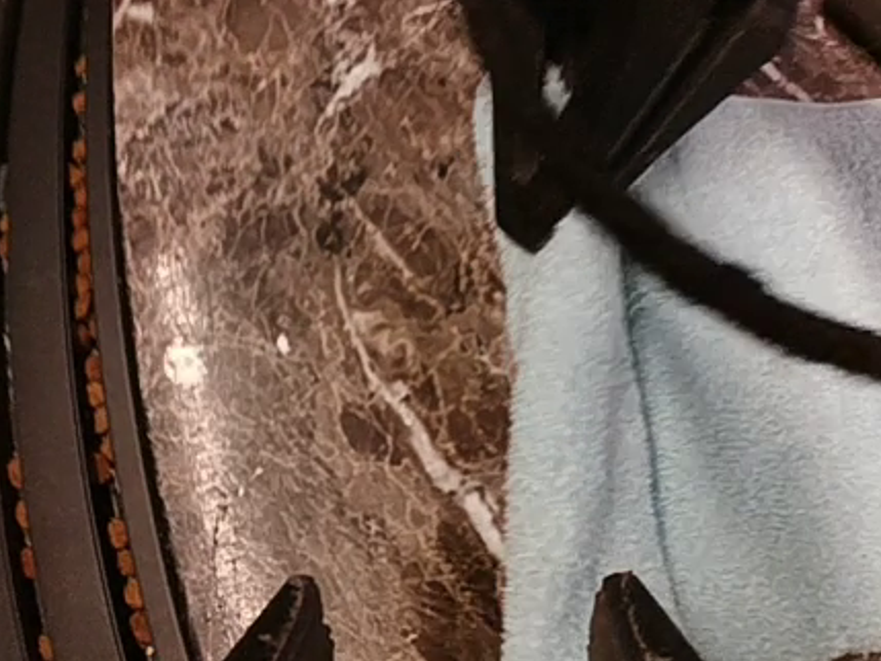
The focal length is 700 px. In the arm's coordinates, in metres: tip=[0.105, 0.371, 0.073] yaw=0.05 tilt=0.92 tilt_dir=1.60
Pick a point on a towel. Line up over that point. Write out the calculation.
Towel: pixel (812, 512)
Spot straight below the gripper: (451, 601)
Gap right in the image: about 0.088 m
Gap up in the image: about 0.016 m
Image right, in the arm's axes = (cos(yaw), sin(yaw)) = (cos(0.05), sin(0.05)) = (0.999, 0.050)
Image up, in the arm's axes = (-sin(yaw), cos(yaw)) = (-0.050, 0.999)
Move = gap right * image right + gap up * image up = 0.088 * (0.999, 0.050) + 0.016 * (-0.050, 0.999) = (0.087, 0.020) m
Target = tip + move = (0.105, 0.371) + (0.087, 0.020) = (0.192, 0.391) m
Distance to move = sqrt(0.087^2 + 0.020^2) = 0.089 m
Already lined up (within 0.02 m)? 0.089 >= 0.02, so no
